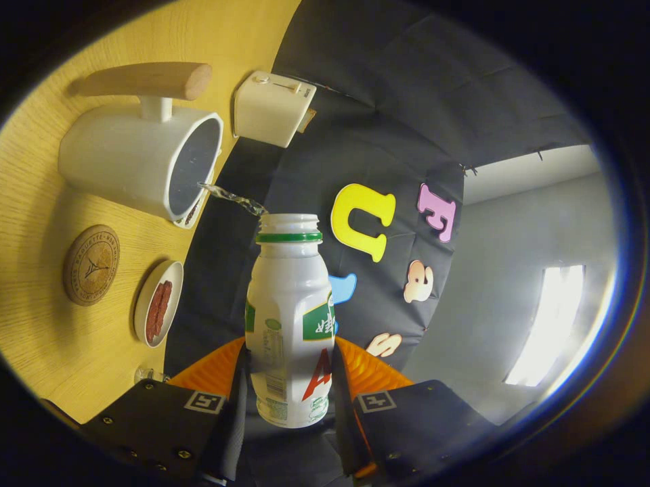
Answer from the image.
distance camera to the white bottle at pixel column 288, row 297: 10.0 cm
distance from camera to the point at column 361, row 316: 80.5 cm
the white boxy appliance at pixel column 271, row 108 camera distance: 36.8 cm
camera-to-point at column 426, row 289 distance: 91.3 cm
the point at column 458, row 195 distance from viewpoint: 98.8 cm
